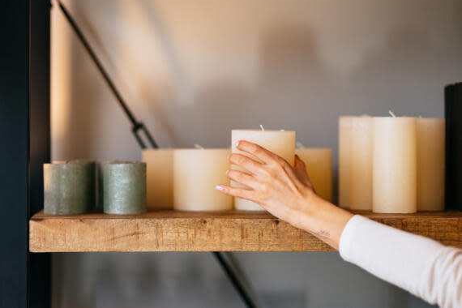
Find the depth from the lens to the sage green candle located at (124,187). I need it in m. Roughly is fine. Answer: approx. 1.2 metres
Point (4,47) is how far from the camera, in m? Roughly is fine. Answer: approx. 1.2 metres
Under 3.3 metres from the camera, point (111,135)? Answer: yes
